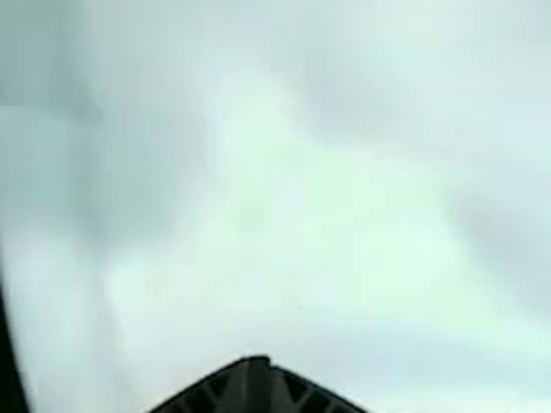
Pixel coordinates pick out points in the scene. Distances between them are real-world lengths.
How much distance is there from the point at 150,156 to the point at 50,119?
0.018m

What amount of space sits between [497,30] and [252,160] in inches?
1.94

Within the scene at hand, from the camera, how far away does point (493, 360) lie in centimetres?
18.7

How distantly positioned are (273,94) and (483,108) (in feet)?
0.125

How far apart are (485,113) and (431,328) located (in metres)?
0.045

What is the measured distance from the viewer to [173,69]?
165 millimetres

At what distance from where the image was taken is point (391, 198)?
17.7 cm

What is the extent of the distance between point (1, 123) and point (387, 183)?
6.9cm

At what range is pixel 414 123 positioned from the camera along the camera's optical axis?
6.72 inches

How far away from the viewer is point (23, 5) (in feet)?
0.528

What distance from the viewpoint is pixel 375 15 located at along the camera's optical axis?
16.3 cm

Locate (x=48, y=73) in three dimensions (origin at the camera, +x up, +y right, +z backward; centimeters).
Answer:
(2.2, -3.8, -16.5)

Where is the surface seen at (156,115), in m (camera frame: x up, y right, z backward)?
(0.016, -0.020, -0.168)

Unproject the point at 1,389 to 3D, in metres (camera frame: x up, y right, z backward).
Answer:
(-0.036, -0.053, -0.188)

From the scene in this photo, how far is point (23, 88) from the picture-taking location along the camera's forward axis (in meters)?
0.166

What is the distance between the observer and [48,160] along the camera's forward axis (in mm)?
171

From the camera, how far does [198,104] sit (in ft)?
0.551
